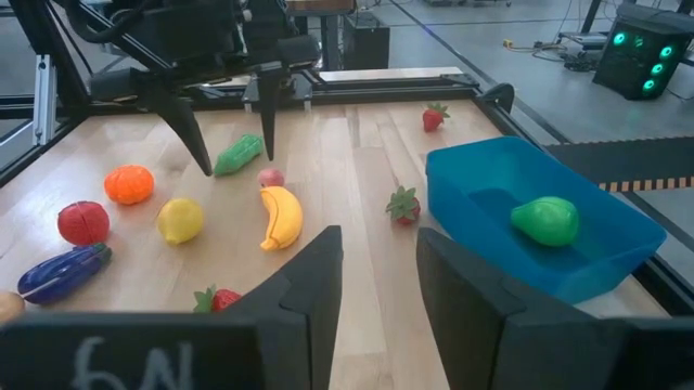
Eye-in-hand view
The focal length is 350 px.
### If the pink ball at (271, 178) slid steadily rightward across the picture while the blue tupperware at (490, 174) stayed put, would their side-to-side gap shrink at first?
yes

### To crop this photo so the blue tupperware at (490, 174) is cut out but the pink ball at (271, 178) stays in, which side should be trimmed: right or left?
right

